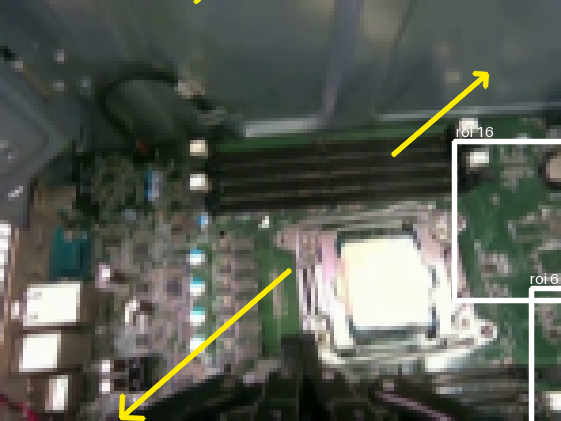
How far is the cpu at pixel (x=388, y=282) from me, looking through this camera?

16.8 centimetres.

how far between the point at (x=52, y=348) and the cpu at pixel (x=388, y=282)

15.0 centimetres.

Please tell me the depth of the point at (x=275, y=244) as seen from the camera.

18.2 centimetres.

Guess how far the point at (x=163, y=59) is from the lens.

14.8 centimetres.

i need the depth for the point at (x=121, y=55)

14.2 centimetres.

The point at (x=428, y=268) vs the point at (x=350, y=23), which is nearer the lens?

The point at (x=350, y=23).

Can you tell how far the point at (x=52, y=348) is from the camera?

14.0 centimetres.

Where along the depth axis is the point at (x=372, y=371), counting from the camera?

16.1 centimetres.

